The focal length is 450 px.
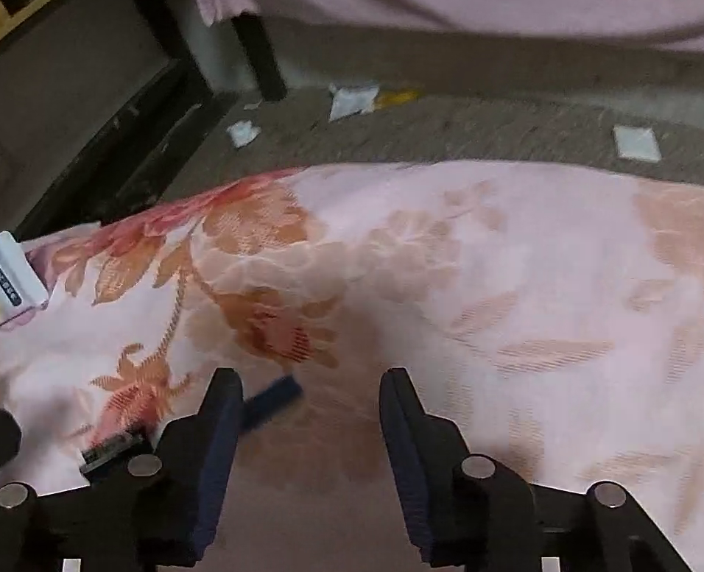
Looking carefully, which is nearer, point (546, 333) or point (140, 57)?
point (546, 333)

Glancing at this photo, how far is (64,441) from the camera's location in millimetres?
133

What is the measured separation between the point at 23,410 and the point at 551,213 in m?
0.209

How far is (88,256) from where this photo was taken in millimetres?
197

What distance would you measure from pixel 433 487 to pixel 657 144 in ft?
3.223

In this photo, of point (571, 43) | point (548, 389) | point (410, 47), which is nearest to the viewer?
point (548, 389)

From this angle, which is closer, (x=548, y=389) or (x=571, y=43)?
(x=548, y=389)

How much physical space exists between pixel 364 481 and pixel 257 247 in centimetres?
9.0

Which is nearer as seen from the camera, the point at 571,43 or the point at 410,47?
the point at 571,43

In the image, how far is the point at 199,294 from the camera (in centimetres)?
15.9

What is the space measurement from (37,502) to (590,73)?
1038 millimetres

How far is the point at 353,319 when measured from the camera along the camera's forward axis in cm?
14.2

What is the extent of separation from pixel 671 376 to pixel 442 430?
0.240ft

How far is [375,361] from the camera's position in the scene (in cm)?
13.5

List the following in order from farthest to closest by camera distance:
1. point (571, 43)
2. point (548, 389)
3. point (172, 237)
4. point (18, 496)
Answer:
point (571, 43)
point (172, 237)
point (548, 389)
point (18, 496)

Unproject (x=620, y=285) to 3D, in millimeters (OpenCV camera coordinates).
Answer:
(81, 1, 120)

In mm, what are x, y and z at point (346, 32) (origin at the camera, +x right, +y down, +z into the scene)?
(-1, -588, 936)

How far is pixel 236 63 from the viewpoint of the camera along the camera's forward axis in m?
1.134

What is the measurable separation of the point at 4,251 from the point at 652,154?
3.301 feet

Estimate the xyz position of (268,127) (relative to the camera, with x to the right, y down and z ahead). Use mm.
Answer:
(-205, -397, 1074)

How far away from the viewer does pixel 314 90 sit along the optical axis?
1114 millimetres

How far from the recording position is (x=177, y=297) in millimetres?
161

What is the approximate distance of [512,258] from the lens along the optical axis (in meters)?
0.136
